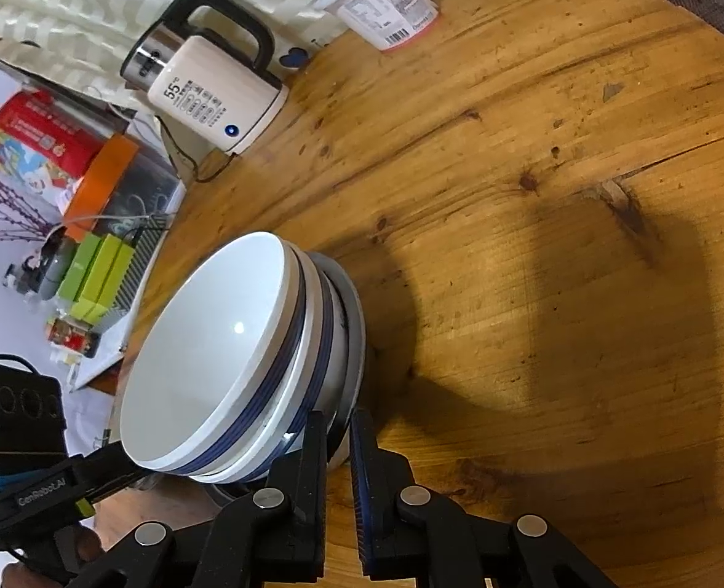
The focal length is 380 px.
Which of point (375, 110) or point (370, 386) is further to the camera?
point (375, 110)

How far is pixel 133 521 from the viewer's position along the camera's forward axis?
282mm

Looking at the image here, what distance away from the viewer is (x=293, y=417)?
0.377ft

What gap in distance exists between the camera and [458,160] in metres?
0.201

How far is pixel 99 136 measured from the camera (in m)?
0.718

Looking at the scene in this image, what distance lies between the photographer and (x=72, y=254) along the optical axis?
0.634 meters

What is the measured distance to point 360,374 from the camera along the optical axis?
0.134 m

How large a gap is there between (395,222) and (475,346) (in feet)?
0.313

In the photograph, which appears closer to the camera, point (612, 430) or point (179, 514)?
point (612, 430)

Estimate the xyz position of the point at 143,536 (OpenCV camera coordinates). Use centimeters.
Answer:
(-4.3, 4.8, 5.5)

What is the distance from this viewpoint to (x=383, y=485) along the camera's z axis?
0.259ft

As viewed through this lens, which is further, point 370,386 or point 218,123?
point 218,123

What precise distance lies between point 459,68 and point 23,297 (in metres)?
1.406

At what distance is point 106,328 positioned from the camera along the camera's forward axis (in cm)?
74.0

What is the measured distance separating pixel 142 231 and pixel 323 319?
29.69 inches

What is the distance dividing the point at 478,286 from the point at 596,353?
0.198 feet

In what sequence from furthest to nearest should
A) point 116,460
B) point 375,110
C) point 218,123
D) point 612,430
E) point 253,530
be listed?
point 218,123, point 375,110, point 116,460, point 612,430, point 253,530

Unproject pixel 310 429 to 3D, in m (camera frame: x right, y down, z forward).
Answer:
(-0.015, 0.039, 0.104)

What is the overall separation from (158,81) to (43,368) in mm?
1084

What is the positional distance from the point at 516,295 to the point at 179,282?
0.423m

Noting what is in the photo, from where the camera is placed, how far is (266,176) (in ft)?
1.296

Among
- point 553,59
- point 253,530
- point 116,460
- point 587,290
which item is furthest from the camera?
point 553,59

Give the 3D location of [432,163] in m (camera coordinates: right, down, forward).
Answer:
(0.043, -0.078, 0.215)
